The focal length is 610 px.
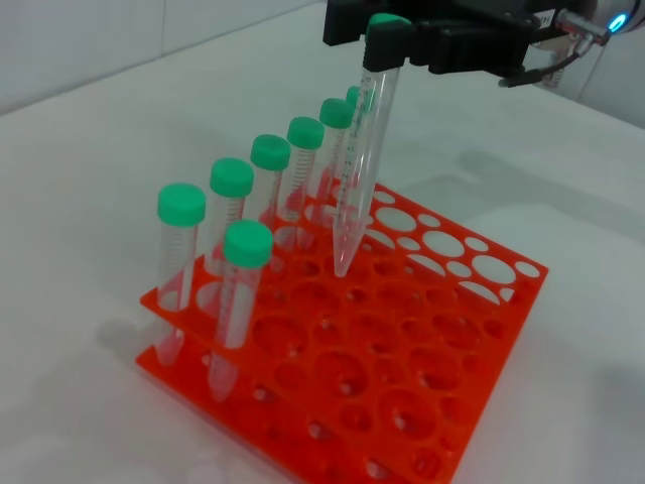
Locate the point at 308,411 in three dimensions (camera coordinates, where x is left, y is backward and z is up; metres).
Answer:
(0.003, -0.278, -0.075)

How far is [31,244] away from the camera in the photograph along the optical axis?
39.7cm

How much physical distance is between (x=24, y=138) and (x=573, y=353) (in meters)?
0.441

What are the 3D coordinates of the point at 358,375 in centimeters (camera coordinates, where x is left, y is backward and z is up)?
(-2.2, -31.4, -6.7)

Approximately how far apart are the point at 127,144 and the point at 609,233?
1.454 ft

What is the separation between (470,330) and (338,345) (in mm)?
86

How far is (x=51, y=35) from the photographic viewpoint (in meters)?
0.514

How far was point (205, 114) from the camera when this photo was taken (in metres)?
0.583

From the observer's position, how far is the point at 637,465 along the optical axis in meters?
0.370

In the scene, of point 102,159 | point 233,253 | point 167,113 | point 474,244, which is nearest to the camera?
point 233,253

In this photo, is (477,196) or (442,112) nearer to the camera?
(477,196)

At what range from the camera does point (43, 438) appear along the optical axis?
0.298 metres

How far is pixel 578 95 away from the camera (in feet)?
2.839

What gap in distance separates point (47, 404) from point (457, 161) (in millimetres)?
453

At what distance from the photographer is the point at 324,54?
2.534 feet

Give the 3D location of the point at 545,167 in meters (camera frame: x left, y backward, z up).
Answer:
(-0.246, -0.663, 0.083)

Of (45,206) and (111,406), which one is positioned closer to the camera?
(111,406)

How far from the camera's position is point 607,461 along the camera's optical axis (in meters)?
0.368

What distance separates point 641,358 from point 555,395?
3.81 inches

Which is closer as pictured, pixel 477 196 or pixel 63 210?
pixel 63 210

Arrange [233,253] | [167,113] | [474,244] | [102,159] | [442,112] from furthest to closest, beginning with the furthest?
[442,112] > [167,113] > [102,159] > [474,244] > [233,253]

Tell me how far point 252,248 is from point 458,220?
32.3 cm

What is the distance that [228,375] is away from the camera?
31.0 cm
